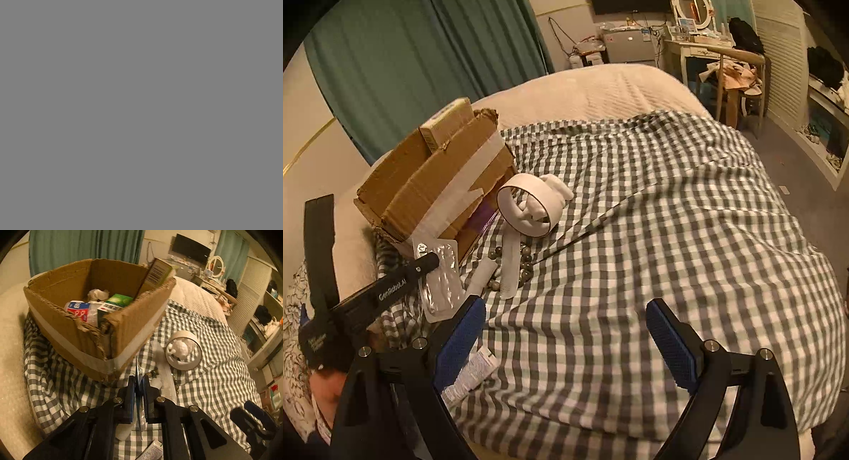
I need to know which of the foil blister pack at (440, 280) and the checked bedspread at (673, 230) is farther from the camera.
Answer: The more distant is the checked bedspread.
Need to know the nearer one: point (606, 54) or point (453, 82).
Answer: Point (606, 54) is closer to the camera.
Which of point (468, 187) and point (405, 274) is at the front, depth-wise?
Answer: I'd say point (405, 274).
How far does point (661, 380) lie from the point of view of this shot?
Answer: About 129 mm.
